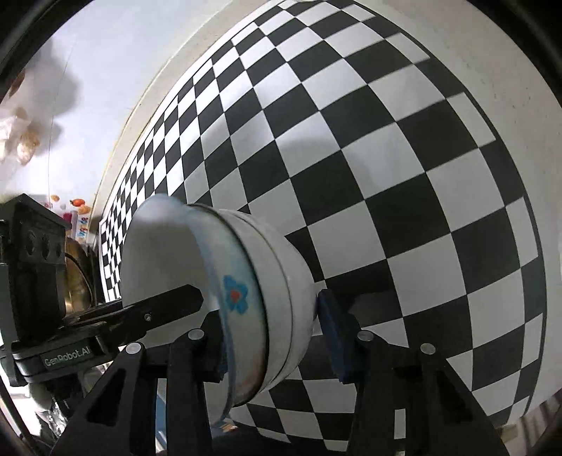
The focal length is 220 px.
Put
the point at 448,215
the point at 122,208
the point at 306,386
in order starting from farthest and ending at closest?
the point at 122,208, the point at 306,386, the point at 448,215

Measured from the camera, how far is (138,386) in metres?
0.046

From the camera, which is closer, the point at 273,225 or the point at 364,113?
the point at 364,113

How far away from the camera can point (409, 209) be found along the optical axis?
0.098 metres

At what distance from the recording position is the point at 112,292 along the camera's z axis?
0.450 m

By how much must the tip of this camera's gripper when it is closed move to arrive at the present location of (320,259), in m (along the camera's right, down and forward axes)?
(0.023, -0.023, -0.001)

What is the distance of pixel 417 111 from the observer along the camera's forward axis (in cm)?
8.8

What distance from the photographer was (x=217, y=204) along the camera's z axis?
7.06 inches

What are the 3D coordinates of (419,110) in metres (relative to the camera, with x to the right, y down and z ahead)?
(0.079, -0.072, 0.087)

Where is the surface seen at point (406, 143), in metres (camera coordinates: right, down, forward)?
(0.068, -0.051, 0.095)

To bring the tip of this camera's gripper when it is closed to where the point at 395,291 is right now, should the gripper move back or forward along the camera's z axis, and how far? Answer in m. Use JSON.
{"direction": "back", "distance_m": 0.026}

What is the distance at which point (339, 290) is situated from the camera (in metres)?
0.122

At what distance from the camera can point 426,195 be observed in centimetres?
9.2

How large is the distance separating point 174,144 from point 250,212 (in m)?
0.163

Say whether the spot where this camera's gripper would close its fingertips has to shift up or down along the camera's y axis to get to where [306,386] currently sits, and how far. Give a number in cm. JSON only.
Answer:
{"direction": "down", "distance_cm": 7.4}

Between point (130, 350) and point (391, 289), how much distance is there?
4.99 inches

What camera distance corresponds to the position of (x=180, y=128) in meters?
0.223

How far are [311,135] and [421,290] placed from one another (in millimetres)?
112

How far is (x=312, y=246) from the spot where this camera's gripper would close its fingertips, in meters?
0.036

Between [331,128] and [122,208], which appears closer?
[331,128]

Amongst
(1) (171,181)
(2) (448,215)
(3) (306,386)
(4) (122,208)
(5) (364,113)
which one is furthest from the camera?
(4) (122,208)

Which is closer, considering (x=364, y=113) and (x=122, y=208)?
(x=364, y=113)

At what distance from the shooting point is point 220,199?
17.8 cm

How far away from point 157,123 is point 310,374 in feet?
1.245

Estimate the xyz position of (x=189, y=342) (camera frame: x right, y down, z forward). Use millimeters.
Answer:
(-34, 40, 69)

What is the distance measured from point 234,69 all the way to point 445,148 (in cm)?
20.5

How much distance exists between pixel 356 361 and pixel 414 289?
0.189ft
